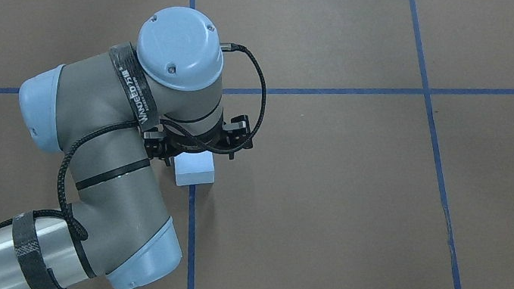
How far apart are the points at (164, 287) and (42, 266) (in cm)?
33.9
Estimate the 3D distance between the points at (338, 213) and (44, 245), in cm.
49.9
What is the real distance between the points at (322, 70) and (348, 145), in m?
0.14
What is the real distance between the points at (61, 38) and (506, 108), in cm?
77.4
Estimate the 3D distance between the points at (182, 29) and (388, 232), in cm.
51.4
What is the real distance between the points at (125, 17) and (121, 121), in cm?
50.6
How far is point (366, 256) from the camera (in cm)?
80.1
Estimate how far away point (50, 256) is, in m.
0.47
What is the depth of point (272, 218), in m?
0.82
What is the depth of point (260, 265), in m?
0.80
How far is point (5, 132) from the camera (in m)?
0.87
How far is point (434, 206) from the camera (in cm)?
83.0
